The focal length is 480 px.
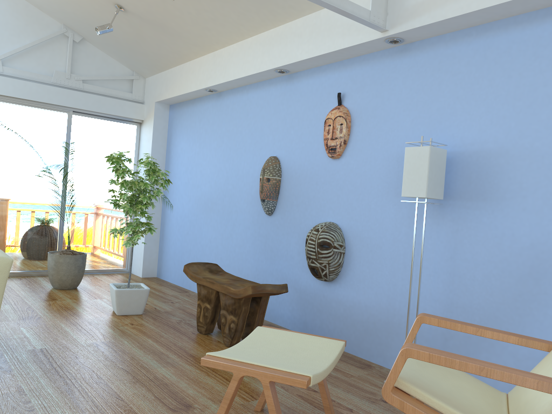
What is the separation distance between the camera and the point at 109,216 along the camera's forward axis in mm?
6116

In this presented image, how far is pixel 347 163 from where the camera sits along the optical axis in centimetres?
362

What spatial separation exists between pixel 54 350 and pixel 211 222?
2307 millimetres

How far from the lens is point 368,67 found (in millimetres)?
3507

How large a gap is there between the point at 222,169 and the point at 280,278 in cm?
145

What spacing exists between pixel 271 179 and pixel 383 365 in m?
1.81

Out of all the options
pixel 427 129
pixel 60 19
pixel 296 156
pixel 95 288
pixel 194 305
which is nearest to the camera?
pixel 427 129

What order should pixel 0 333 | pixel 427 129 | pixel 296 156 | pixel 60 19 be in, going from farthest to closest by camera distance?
pixel 60 19, pixel 296 156, pixel 0 333, pixel 427 129

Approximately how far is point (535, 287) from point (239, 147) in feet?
9.97

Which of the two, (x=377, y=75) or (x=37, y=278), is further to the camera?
(x=37, y=278)

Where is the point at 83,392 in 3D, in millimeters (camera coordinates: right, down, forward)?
(-990, 956, 2461)

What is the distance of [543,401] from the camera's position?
163 cm

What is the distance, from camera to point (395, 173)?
10.7 feet

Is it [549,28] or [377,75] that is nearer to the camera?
[549,28]

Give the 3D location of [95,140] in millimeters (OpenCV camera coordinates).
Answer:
(-2252, -829, 5952)

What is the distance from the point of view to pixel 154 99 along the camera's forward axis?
597 centimetres

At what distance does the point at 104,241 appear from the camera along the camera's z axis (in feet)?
20.0

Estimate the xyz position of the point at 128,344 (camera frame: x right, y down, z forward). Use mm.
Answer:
(-1020, 949, 3308)

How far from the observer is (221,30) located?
4450mm

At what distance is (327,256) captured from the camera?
355cm

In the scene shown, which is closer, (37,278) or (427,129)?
(427,129)

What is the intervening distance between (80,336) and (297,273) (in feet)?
5.63

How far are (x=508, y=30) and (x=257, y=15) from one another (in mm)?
2062
